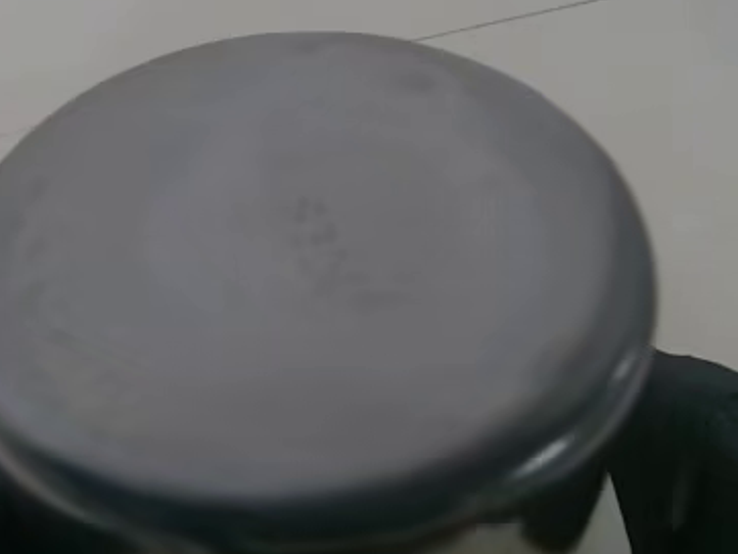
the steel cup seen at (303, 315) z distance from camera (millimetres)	58
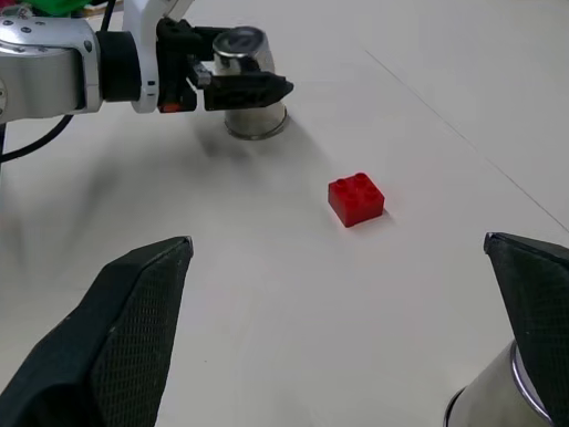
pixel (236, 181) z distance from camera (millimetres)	352
